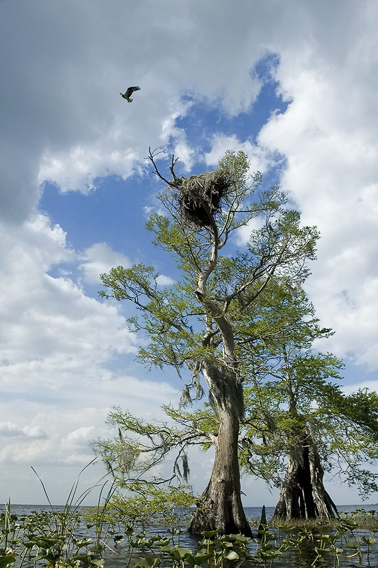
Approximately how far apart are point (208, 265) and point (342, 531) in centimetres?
987

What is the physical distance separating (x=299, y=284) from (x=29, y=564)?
12.7 metres

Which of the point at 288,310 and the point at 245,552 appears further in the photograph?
the point at 288,310

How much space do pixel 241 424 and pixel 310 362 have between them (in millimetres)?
4593

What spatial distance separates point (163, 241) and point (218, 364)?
210 inches

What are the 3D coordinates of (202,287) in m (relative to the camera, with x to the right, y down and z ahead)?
(0.50, 0.12, 14.92)

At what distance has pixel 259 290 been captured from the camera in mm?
15562

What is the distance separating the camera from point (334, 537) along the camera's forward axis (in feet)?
19.6

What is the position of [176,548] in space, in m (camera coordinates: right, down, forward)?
(-0.12, 2.56, 3.88)

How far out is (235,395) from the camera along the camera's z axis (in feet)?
45.4

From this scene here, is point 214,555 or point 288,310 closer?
point 214,555

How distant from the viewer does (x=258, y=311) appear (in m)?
16.6

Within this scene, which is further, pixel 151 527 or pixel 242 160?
pixel 151 527

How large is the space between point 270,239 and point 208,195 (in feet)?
9.32

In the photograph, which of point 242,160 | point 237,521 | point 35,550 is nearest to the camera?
point 35,550

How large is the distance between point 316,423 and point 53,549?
1456 cm

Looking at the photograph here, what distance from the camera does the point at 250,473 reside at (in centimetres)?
1762

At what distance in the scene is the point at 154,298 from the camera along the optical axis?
1535 cm

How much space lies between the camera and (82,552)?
8.53m

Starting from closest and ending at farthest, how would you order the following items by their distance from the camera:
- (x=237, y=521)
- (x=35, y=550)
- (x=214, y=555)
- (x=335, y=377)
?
(x=214, y=555) < (x=35, y=550) < (x=237, y=521) < (x=335, y=377)

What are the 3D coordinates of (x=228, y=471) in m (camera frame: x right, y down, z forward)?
(1.24, 5.95, 12.77)

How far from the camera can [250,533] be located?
1155 centimetres

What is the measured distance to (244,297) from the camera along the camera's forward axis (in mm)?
16172
